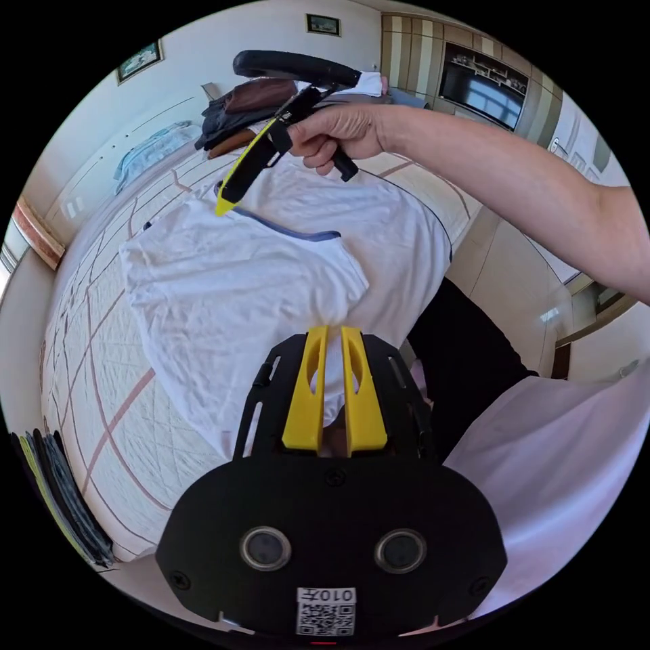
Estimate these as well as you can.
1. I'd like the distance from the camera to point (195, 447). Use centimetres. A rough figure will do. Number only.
16
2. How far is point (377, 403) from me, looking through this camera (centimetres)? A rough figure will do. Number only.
8
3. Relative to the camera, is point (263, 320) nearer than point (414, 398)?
nope
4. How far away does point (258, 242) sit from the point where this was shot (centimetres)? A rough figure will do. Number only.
22
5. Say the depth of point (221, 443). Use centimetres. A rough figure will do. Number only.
17
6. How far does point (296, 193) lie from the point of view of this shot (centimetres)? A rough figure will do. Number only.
26
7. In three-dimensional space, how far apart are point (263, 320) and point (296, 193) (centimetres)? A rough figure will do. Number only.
22
